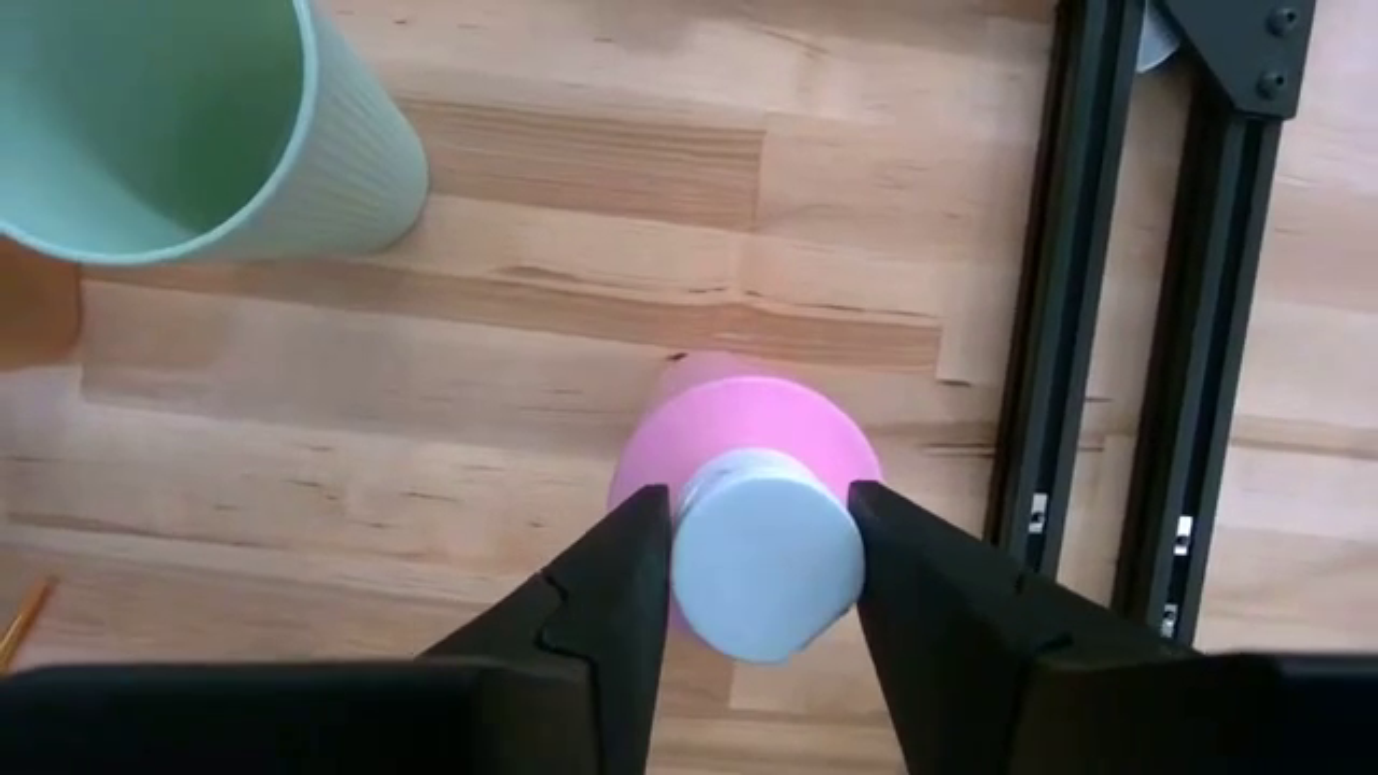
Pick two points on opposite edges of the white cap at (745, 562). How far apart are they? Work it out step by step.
Actual size ~ 2.5 cm
Edge pixels: (685, 614), (830, 491)
Size in pixels = sqrt((830 - 685)**2 + (614 - 491)**2) = 190 px
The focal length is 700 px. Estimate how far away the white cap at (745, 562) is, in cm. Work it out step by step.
Distance = focal length * actual size / size in pixels = 700 * 2.5 / 190 = 9.2 cm
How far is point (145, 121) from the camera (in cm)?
18.7
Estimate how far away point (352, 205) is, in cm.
18.2
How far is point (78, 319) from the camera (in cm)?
24.1
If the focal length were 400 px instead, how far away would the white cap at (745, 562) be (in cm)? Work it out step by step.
Distance = focal length * actual size / size in pixels = 400 * 2.5 / 190 = 5.3 cm
